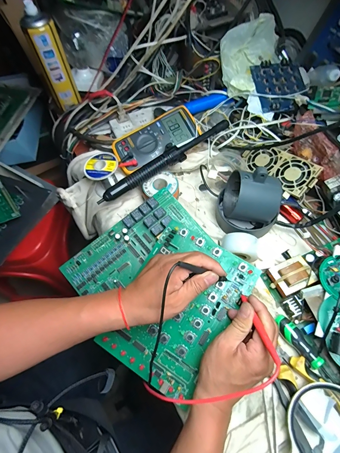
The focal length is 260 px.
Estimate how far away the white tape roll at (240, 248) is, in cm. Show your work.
Opposite edges: (222, 238), (257, 257)
Actual size ≈ 6.8 cm
Size in pixels = √((257 - 222)² + (257 - 238)²) = 40 px
Depth = focal length × actual size / size in pixels = 260 × 6.8 / 40 = 44.2 cm
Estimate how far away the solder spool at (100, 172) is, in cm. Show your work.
Opposite edges: (105, 152), (105, 189)
Actual size ≈ 7.4 cm
Size in pixels = 189 - 152 = 37 px
Depth = focal length × actual size / size in pixels = 260 × 7.4 / 37 = 52.0 cm
